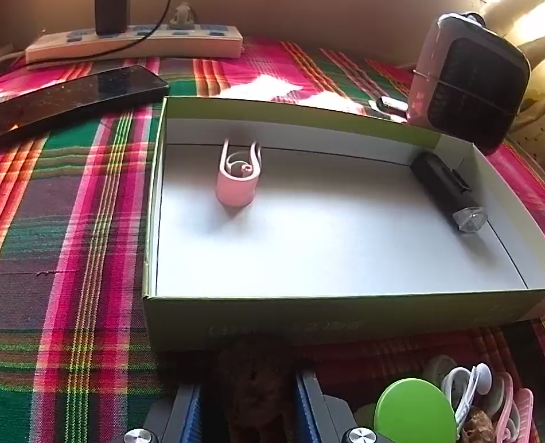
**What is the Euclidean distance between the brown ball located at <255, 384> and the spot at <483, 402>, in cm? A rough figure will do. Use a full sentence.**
The brown ball located at <255, 384> and the spot at <483, 402> sit about 11 centimeters from each other.

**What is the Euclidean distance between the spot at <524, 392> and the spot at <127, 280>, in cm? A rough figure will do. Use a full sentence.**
The spot at <524, 392> and the spot at <127, 280> sit about 20 centimeters from each other.

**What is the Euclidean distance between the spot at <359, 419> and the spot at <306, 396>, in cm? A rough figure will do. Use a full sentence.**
The spot at <359, 419> and the spot at <306, 396> sit about 4 centimeters from each other.

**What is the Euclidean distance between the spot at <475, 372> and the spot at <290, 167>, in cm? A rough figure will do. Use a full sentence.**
The spot at <475, 372> and the spot at <290, 167> sit about 16 centimeters from each other.

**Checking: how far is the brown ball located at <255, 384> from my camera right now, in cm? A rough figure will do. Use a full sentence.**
The brown ball located at <255, 384> lies at roughly 10 centimeters from the camera.

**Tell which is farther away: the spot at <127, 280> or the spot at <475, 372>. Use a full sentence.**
In terms of distance to the camera, between the spot at <127, 280> and the spot at <475, 372> the larger belongs to the spot at <127, 280>.

